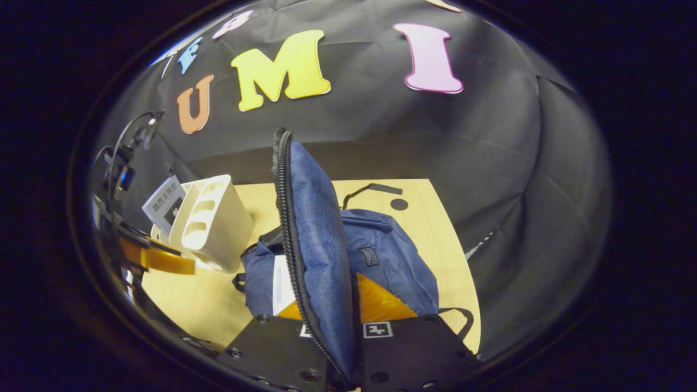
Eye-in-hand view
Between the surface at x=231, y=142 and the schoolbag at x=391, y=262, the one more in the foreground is the schoolbag at x=391, y=262.
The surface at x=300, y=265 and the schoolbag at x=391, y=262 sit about 0.300m from each other.
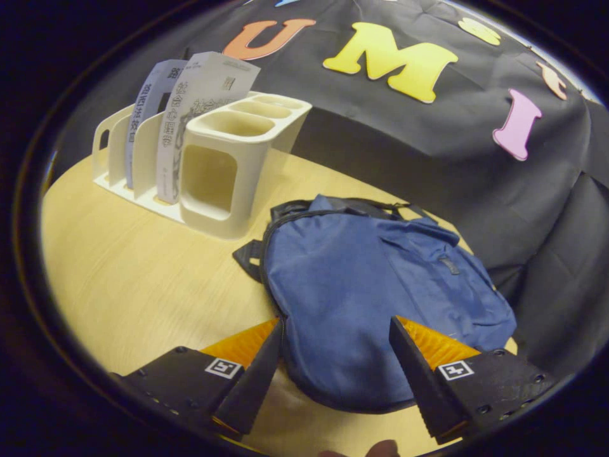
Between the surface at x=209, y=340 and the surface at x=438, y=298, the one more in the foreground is the surface at x=209, y=340.
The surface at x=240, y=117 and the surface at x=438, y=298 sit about 0.387m from each other.
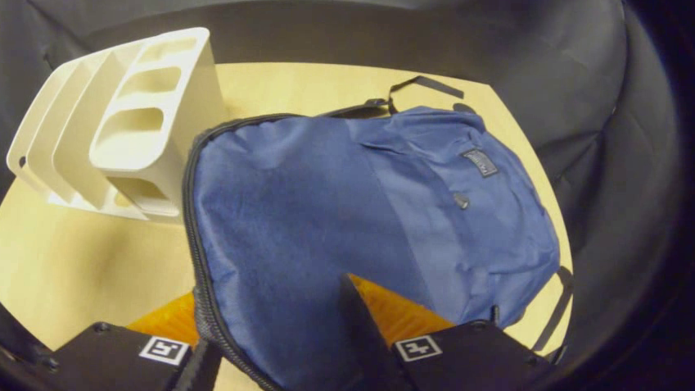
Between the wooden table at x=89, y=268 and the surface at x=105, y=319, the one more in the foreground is the surface at x=105, y=319.
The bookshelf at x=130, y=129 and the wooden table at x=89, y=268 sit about 0.253m from each other.
